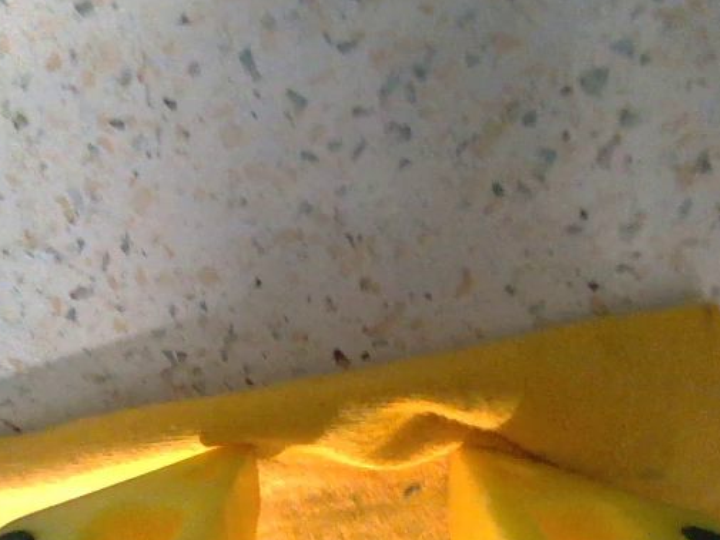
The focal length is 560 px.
Prompt: Distance of point <312, 315> from the lens?
Response: 91 mm

Prompt: Out of point <389, 44> and point <96, 446>, which one is the farther away?
Response: point <96, 446>

Prompt: what is distance of point <717, 463> to the camera
Response: 85 mm

